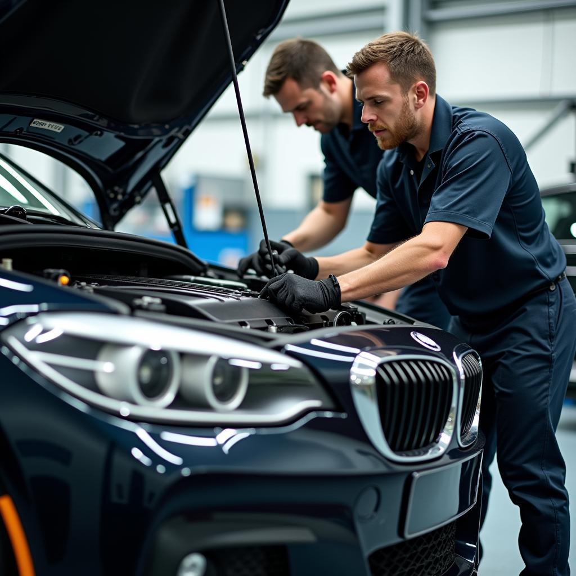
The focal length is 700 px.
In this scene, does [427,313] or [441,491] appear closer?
[441,491]

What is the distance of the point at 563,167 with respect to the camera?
26.2 feet

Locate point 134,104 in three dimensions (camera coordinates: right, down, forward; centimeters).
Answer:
(-48, -57, 220)

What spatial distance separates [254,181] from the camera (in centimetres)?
181

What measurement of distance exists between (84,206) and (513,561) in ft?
39.6

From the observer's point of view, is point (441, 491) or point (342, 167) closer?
point (441, 491)

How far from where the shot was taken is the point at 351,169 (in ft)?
9.36

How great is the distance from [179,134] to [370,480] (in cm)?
155

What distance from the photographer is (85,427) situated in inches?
39.4

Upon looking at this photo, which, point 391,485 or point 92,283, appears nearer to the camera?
point 391,485

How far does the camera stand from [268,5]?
2.14 m

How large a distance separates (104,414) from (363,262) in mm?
1516

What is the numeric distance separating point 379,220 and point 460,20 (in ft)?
23.2

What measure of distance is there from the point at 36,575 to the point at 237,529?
0.97 feet

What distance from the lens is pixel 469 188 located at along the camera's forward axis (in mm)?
1730

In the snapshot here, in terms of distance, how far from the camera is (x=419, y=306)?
2613mm

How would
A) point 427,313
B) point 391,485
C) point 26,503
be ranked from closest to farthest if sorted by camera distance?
point 26,503 → point 391,485 → point 427,313

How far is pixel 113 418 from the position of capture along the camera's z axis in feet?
3.32

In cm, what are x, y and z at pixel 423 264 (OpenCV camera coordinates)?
(33, -6, 173)

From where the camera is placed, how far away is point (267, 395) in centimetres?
115

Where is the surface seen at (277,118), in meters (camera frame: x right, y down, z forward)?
(-0.17, -2.69, 11.12)

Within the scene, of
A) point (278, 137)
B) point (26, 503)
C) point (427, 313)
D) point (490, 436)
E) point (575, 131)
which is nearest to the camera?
point (26, 503)
